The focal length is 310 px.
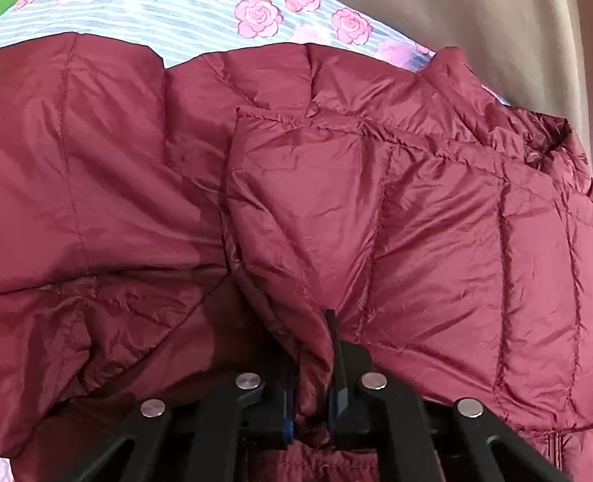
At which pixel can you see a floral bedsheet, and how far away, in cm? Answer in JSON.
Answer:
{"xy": [191, 12], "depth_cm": 18.3}

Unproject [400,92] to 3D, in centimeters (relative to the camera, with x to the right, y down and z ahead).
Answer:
(6.6, -9.6, 17.6)

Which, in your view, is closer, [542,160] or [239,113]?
[239,113]

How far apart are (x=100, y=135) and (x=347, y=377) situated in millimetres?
139

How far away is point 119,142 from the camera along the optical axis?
0.387 feet

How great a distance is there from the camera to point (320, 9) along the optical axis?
22.2 centimetres

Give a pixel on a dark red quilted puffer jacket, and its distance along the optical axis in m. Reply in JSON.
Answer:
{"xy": [440, 241], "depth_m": 0.142}

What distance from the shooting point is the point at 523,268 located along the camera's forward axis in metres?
0.147

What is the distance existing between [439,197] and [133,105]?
0.544ft

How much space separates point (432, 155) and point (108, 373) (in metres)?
0.195

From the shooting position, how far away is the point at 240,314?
118 millimetres

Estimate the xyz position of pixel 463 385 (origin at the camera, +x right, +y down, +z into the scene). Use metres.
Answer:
(0.074, 0.065, 0.113)

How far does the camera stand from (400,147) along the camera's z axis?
0.160 m

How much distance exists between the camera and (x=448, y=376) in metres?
0.115

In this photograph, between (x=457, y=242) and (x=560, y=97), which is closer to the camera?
(x=457, y=242)

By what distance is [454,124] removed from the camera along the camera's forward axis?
0.585 feet

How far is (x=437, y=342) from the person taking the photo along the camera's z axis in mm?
122

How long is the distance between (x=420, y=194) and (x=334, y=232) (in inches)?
2.18

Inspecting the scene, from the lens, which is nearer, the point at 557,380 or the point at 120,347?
the point at 120,347
